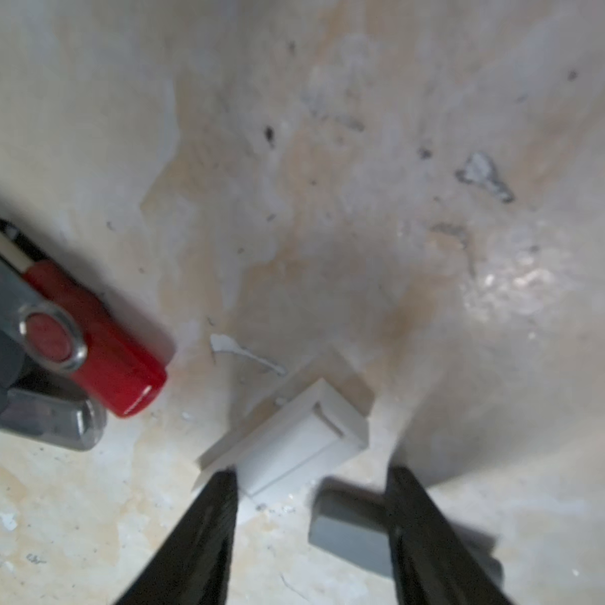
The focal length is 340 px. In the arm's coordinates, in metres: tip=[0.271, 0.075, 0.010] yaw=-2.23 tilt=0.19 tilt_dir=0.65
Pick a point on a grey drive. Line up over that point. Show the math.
Grey drive: at (351, 529)
Going straight down, the gripper lands at: (296, 490)
Offset right in the image ≈ 0.017 m
Offset up in the image ≈ -0.010 m
Image right, in the arm's axes = (cos(yaw), sin(yaw)) = (cos(-2.23), sin(-2.23)) = (-0.612, -0.790)
Image up, in the arm's axes = (-sin(yaw), cos(yaw)) = (0.790, -0.612)
Move = offset right × image right + offset up × image up = 0.017 × (-0.612, -0.790) + (-0.010) × (0.790, -0.612) = (-0.018, -0.007) m
Goal = tip + move = (0.271, 0.075) + (-0.018, -0.007) = (0.253, 0.068) m
Distance to move = √((-0.018)² + (-0.007)²) = 0.019 m
Lined up to begin with (within 0.02 m)? 0.019 < 0.02, so yes
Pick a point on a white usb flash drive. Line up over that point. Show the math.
White usb flash drive: at (288, 434)
Going straight down, the gripper lands at: (296, 490)
Offset right in the image ≈ -0.001 m
Offset up in the image ≈ 0.022 m
Image right, in the arm's axes = (cos(yaw), sin(yaw)) = (cos(-2.23), sin(-2.23)) = (-0.612, -0.790)
Image up, in the arm's axes = (-sin(yaw), cos(yaw)) = (0.790, -0.612)
Move = offset right × image right + offset up × image up = -0.001 × (-0.612, -0.790) + 0.022 × (0.790, -0.612) = (0.018, -0.013) m
Goal = tip + move = (0.271, 0.075) + (0.018, -0.013) = (0.289, 0.062) m
Distance to move = √(0.018² + (-0.013)²) = 0.022 m
Lined up to begin with (within 0.02 m)? 0.022 ≥ 0.02, so no
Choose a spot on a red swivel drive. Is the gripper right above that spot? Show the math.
Red swivel drive: at (95, 335)
Going straight down, the gripper lands at: (296, 490)
Offset right in the image ≈ -0.048 m
Offset up in the image ≈ 0.044 m
Image right, in the arm's axes = (cos(yaw), sin(yaw)) = (cos(-2.23), sin(-2.23)) = (-0.612, -0.790)
Image up, in the arm's axes = (-sin(yaw), cos(yaw)) = (0.790, -0.612)
Move = offset right × image right + offset up × image up = -0.048 × (-0.612, -0.790) + 0.044 × (0.790, -0.612) = (0.064, 0.011) m
Goal = tip + move = (0.271, 0.075) + (0.064, 0.011) = (0.335, 0.086) m
Distance to move = √(0.064² + 0.011²) = 0.065 m
Lined up (within 0.02 m)? 0.065 ≥ 0.02, so no
